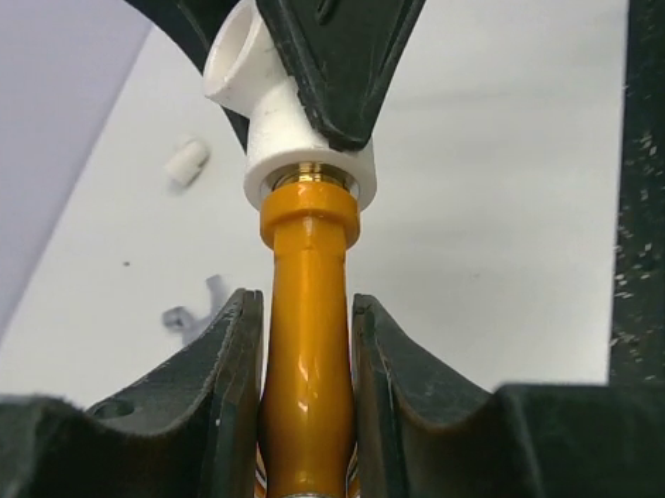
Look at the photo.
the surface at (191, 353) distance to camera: 9.9 cm
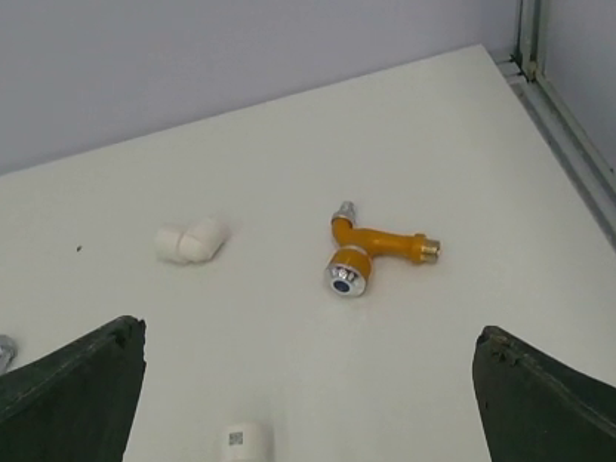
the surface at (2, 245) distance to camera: 67.4 cm
